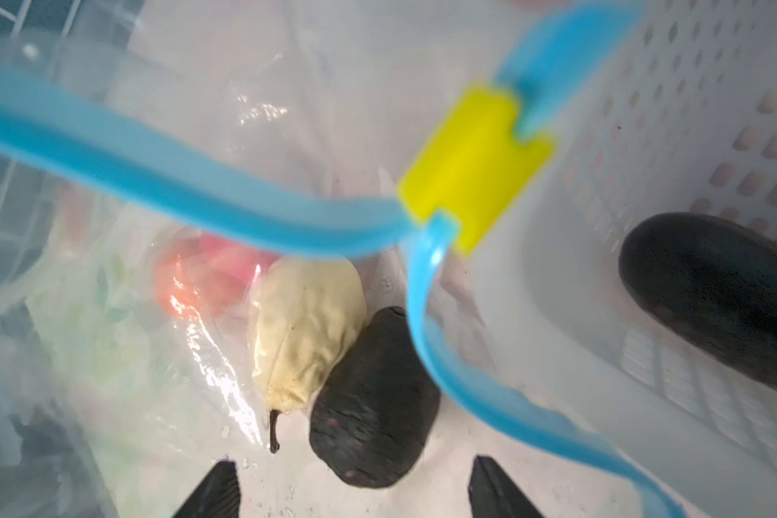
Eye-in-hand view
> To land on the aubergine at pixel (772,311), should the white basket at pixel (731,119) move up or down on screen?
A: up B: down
B
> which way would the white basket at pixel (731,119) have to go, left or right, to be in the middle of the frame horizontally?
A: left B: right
A
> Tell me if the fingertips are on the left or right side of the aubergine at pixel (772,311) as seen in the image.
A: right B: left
B
